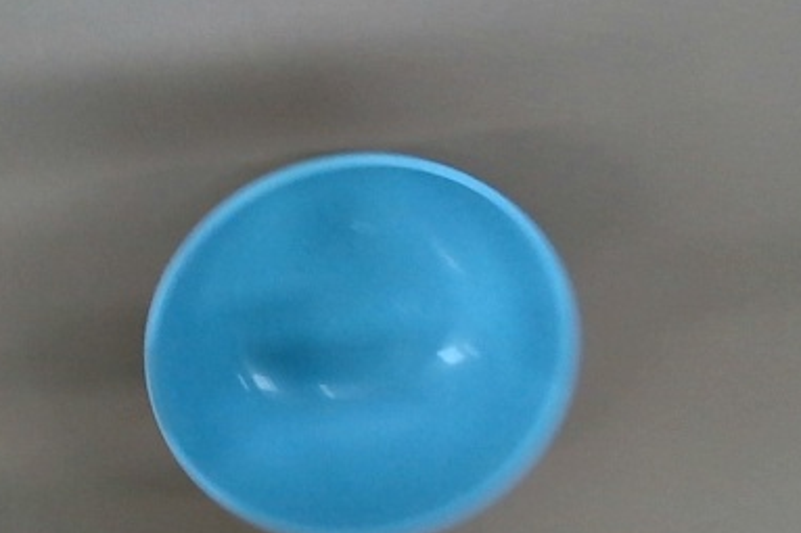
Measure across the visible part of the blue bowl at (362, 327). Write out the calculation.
Physical span ≈ 13.5 cm
Edges: (148, 366), (577, 333)
Apparent span = sqrt((577 - 148)^2 + (366 - 333)^2) = 430 px
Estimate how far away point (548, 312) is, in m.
0.259
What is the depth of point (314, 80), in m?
0.276
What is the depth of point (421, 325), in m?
0.290
